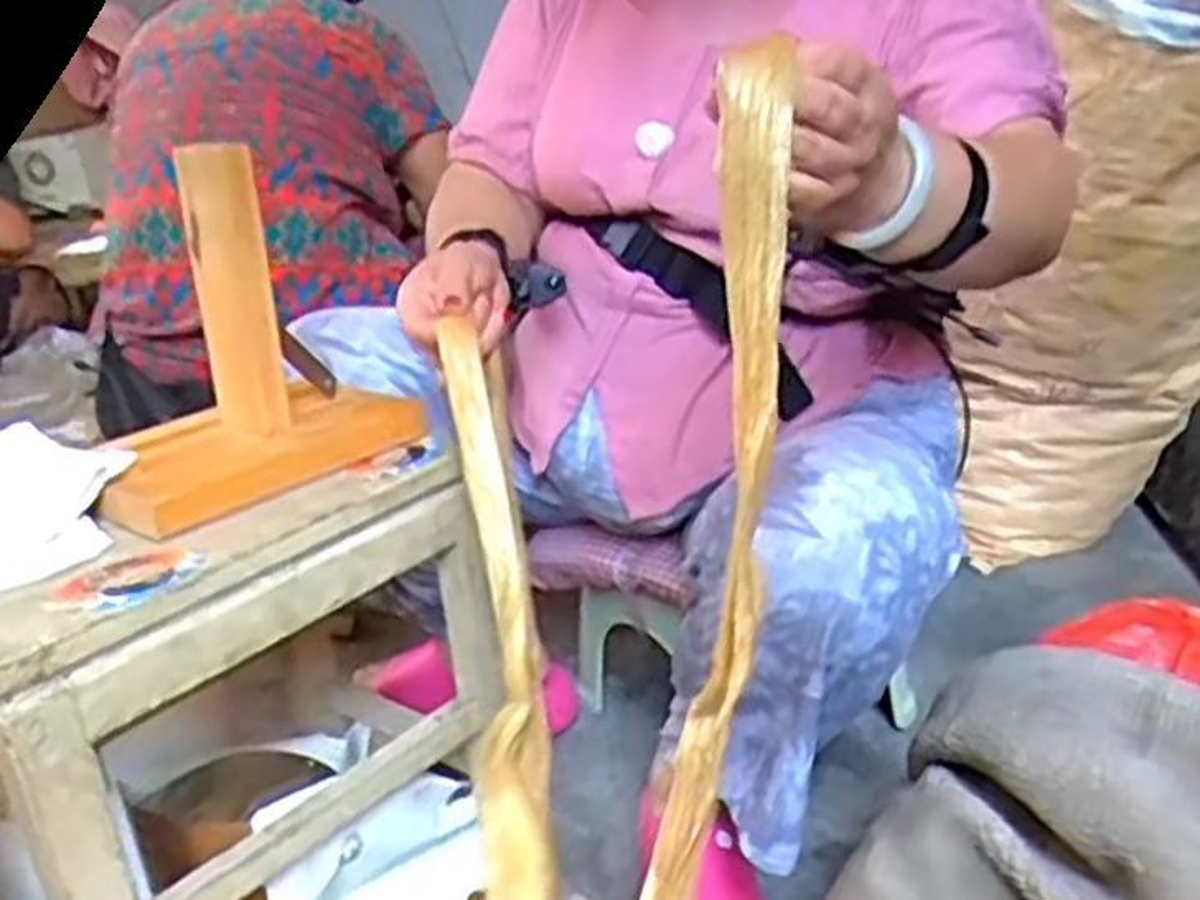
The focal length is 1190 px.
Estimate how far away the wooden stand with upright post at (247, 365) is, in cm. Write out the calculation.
Edge pixels: (201, 143), (201, 526)
Physical span ≈ 24.8 cm
Apparent span = 526 - 143 = 383 px
Depth = focal length · physical span / apparent span = 1190 · 24.8 / 383 = 77.1 cm
